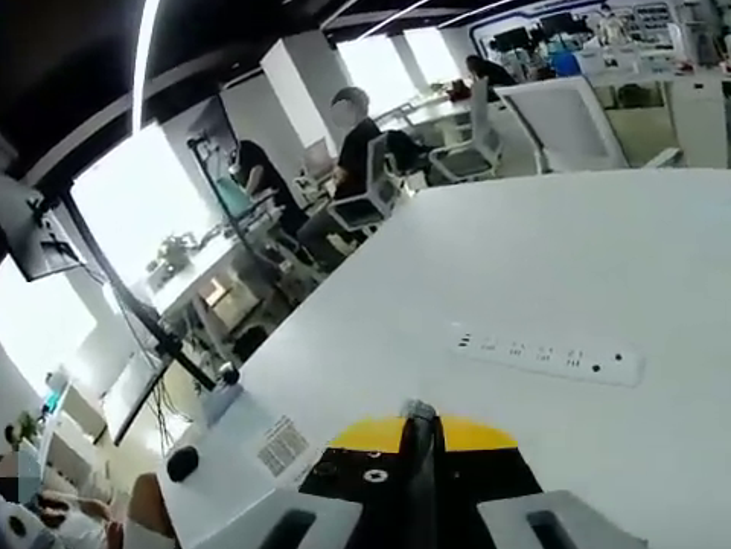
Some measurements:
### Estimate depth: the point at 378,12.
4035 mm.

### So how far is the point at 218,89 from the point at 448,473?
5345 mm.

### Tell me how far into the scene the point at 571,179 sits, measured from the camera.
670 mm.

